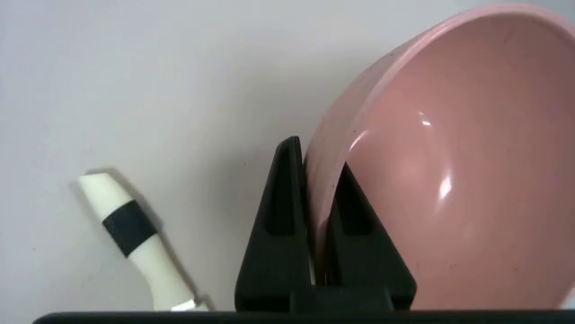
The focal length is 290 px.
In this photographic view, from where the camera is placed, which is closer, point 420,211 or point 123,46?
point 420,211

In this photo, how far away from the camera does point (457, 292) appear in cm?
14.8

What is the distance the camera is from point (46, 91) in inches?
8.31

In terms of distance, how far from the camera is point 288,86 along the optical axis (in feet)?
0.81

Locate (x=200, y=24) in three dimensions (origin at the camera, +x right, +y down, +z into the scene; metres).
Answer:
(-0.070, -0.118, 0.244)

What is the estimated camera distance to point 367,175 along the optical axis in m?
0.14

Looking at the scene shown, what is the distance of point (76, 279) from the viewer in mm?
190

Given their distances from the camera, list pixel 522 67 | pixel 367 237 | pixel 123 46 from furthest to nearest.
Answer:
pixel 123 46
pixel 522 67
pixel 367 237

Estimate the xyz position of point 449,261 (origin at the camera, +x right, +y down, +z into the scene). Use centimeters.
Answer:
(8.7, 5.0, 15.5)

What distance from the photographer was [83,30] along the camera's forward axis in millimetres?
225

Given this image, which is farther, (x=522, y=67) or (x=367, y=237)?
(x=522, y=67)

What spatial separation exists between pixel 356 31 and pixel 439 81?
0.530 feet

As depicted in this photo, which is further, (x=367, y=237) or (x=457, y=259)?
(x=457, y=259)

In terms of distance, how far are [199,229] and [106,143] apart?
0.09 m

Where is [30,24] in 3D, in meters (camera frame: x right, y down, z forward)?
(-0.190, -0.106, 0.219)

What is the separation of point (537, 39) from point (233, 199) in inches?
7.34

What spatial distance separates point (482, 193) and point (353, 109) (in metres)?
0.12

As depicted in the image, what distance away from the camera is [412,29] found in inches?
11.13

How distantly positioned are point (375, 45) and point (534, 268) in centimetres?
21.0

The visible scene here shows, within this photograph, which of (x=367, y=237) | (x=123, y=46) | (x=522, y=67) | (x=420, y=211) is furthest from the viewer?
(x=123, y=46)

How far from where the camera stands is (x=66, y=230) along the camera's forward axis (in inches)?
7.67

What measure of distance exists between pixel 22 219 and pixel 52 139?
5.6cm

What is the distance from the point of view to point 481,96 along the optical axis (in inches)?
5.45
